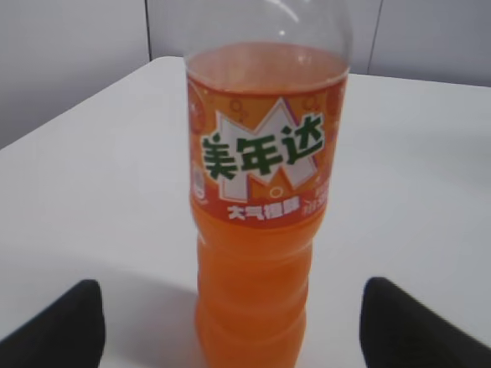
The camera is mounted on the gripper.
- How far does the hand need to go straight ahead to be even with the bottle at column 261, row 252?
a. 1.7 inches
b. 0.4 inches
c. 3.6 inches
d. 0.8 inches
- a
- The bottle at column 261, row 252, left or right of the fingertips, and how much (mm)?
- right by 13 millimeters
